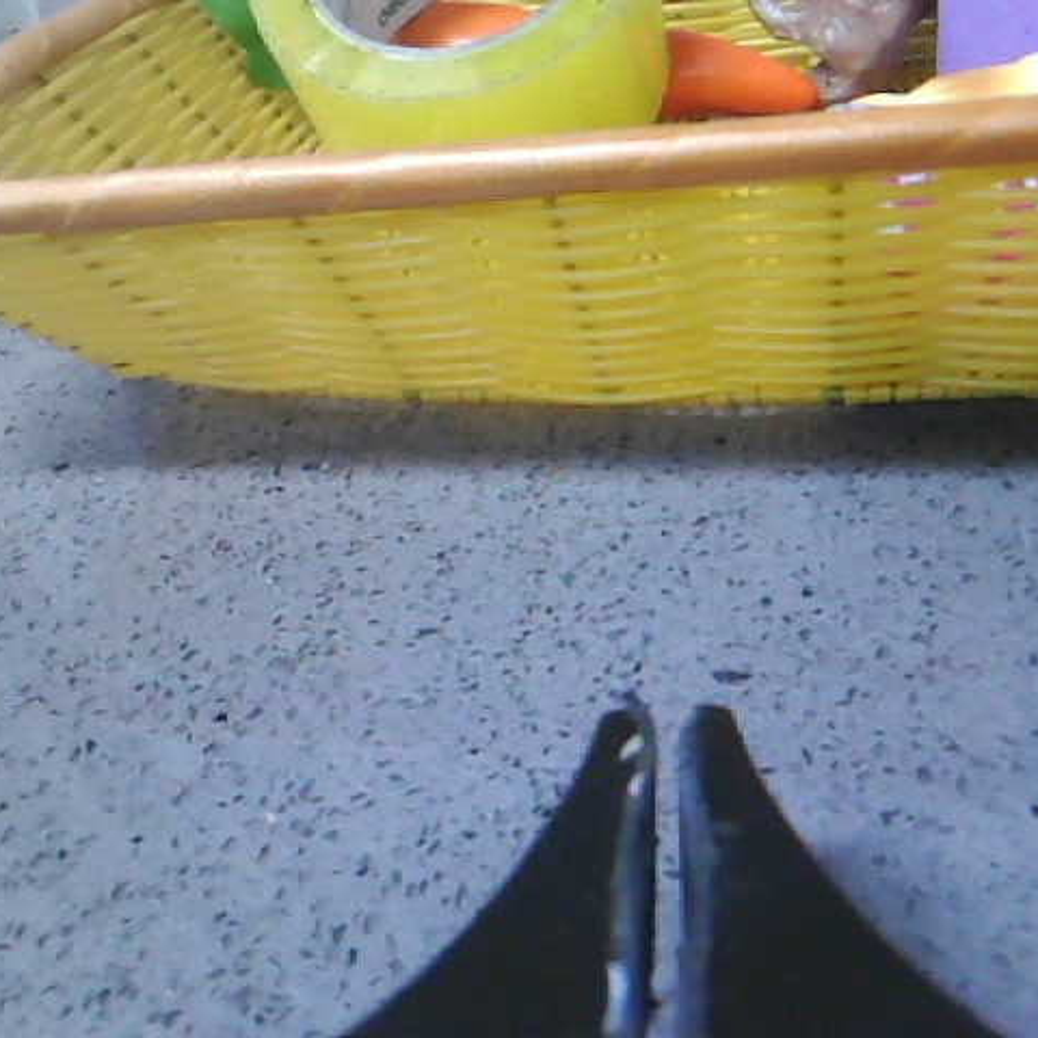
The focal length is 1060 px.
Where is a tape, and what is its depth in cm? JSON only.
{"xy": [584, 65], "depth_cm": 27.5}
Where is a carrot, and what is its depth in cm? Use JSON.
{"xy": [719, 76], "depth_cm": 32.7}
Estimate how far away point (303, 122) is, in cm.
36.3
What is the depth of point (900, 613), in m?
0.181
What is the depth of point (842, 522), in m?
0.200
